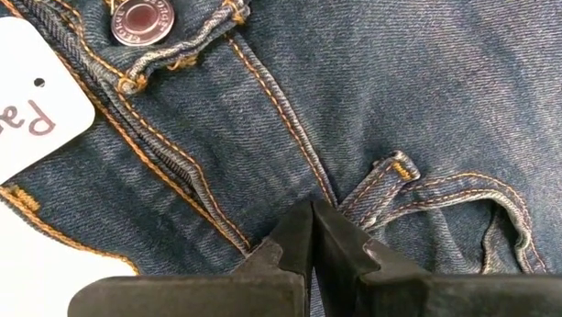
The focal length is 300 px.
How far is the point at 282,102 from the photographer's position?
10.5 centimetres

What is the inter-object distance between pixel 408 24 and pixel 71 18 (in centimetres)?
11.2

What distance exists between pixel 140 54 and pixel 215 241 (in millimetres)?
68

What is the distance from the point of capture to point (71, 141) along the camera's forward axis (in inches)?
3.70

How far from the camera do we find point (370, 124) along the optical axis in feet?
0.370

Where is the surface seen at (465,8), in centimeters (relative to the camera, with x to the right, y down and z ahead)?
(6.9, -5.6, 11.0)

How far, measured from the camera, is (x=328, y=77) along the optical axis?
10.7 cm

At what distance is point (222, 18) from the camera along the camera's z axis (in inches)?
3.71

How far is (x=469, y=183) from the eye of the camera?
12.0 centimetres

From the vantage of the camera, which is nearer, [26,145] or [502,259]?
[26,145]

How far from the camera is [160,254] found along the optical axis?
10.7 centimetres

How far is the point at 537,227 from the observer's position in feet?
0.433

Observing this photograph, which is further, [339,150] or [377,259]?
[339,150]

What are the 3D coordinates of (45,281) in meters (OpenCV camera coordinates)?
(-0.081, 0.042, 0.101)

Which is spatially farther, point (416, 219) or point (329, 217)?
point (416, 219)

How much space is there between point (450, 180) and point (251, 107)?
0.085 m
